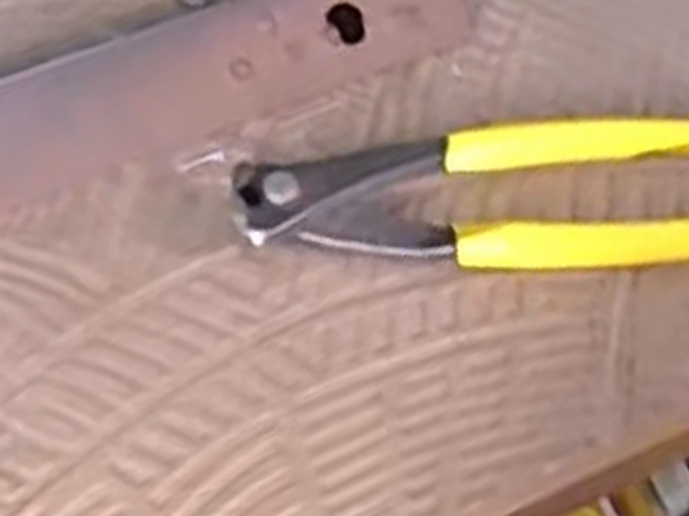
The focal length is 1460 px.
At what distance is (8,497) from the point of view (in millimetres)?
374

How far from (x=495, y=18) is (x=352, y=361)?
13.3 centimetres

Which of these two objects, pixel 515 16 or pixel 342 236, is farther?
pixel 515 16

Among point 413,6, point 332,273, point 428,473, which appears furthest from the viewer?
point 413,6

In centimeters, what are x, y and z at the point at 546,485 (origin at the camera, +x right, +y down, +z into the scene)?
(5.1, 5.7, 36.9)

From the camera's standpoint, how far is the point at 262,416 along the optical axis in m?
0.38

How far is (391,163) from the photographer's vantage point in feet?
1.37

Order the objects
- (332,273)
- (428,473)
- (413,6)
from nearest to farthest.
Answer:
(428,473)
(332,273)
(413,6)

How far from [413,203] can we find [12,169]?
0.387 feet

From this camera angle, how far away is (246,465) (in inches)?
14.70

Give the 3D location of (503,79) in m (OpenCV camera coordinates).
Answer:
(0.049, -0.055, 0.446)

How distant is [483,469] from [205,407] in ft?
0.24

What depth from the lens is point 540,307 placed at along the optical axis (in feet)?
1.29

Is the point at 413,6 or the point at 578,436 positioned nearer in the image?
the point at 578,436

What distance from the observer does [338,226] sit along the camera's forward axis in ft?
1.34

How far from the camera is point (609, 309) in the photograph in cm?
39.2

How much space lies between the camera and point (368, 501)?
0.36 metres

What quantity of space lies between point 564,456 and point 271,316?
0.289 feet

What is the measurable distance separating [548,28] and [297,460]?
6.63 inches

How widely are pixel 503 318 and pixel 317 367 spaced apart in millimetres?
52

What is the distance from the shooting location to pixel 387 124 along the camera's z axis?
1.436 ft

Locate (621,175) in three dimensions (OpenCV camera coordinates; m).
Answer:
(0.080, -0.024, 0.419)
